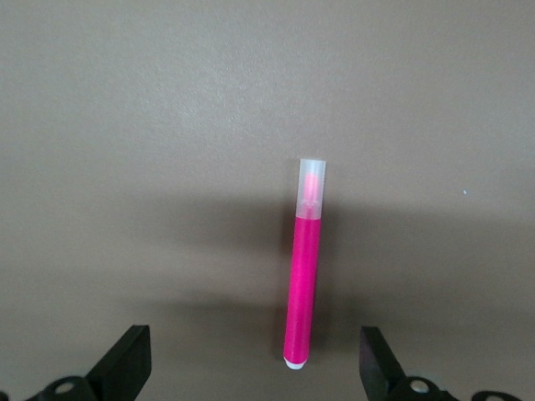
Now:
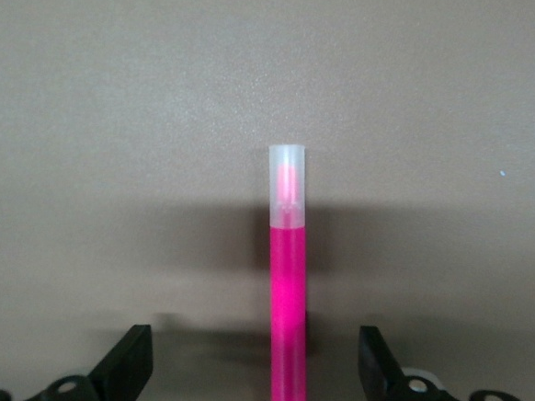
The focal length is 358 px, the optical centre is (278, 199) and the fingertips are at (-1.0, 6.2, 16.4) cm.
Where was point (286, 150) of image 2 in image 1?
[313, 163]
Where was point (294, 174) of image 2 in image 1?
[317, 181]
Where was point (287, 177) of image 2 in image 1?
[311, 184]
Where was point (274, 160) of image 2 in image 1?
[303, 170]
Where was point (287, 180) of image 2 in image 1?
[311, 186]
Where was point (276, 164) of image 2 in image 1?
[304, 173]
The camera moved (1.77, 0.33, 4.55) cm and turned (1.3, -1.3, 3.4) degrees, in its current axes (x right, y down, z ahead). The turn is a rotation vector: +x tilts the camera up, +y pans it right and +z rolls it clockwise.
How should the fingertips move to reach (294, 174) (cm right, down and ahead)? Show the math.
Same point in image 1: (317, 181)
Lens distortion: small
With the camera's turn undone = (317, 181) rotated by (-1.3, 1.3, -3.4) degrees = (324, 187)
Disparity in x = 324 - 294 = 30 px
Pixels from centre = 324 - 278 = 46 px
Depth = (focal length * move right - pixels from centre * move ahead) / disparity = (358 * 1.77 - 46 * 4.55) / 30 = (633.66 - 209.3) / 30 = 424.36 / 30 = 14.1 cm
Right of the camera = (x - centre x) * depth / focal length = (294 - 278) * 14.1 / 358 = 0.6 cm
Down from the camera = (y - centre y) * depth / focal length = (174 - 199) * 14.1 / 358 = -1.0 cm
Offset = (right, down, depth) - fingertips = (0.6, -1.0, 14.1) - (-1.0, 6.2, 16.4) = (1.6, -7.2, -2.3) cm
Between the fingers? no
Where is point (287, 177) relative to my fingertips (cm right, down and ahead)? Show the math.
Same point in image 1: (311, 184)
Lens distortion: small
With the camera's turn undone = (311, 184) rotated by (-1.3, 1.3, -3.4) degrees = (318, 190)
Disparity in x = 318 - 287 = 31 px
Pixels from centre = 318 - 278 = 40 px
Depth = (focal length * move right - pixels from centre * move ahead) / disparity = (358 * 1.77 - 40 * 4.55) / 31 = (633.66 - 182) / 31 = 451.66 / 31 = 14.6 cm
Right of the camera = (x - centre x) * depth / focal length = (287 - 278) * 14.6 / 358 = 0.4 cm
Down from the camera = (y - centre y) * depth / focal length = (177 - 199) * 14.6 / 358 = -0.9 cm
Offset = (right, down, depth) - fingertips = (0.4, -0.9, 14.6) - (-1.0, 6.2, 16.4) = (1.4, -7.1, -1.8) cm
Between the fingers? no
